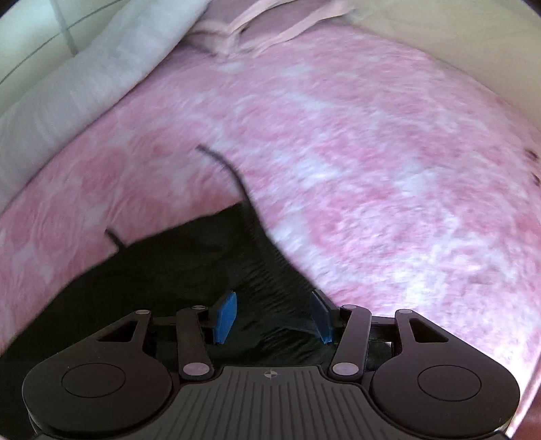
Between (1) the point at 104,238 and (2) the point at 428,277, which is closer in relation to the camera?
(2) the point at 428,277

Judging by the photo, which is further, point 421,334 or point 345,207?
point 345,207

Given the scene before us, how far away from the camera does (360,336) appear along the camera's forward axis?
7.1cm

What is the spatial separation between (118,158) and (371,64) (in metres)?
0.468

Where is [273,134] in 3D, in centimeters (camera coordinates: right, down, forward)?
(0.4, -10.5, 30.1)

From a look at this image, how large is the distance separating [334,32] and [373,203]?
52.9 cm

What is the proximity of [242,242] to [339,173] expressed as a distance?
0.124 metres

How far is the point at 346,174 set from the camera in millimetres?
258

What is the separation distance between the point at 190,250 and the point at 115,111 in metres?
0.352

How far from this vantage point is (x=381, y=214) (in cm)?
22.9

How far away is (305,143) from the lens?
0.946ft

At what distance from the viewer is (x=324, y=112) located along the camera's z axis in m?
0.321

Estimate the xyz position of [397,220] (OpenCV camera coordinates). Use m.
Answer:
(0.122, 0.000, 0.224)

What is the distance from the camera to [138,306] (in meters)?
0.201

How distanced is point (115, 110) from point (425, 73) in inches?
24.20

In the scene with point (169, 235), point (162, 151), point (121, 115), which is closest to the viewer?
point (169, 235)

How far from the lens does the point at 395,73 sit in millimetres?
382

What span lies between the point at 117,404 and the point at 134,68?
0.564 m

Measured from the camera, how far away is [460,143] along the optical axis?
27.7cm

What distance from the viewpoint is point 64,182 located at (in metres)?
0.302

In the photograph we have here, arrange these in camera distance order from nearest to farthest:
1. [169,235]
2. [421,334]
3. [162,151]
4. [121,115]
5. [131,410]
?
[131,410] < [421,334] < [169,235] < [162,151] < [121,115]

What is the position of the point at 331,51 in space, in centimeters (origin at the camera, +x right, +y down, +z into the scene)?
(12.5, -34.9, 43.4)
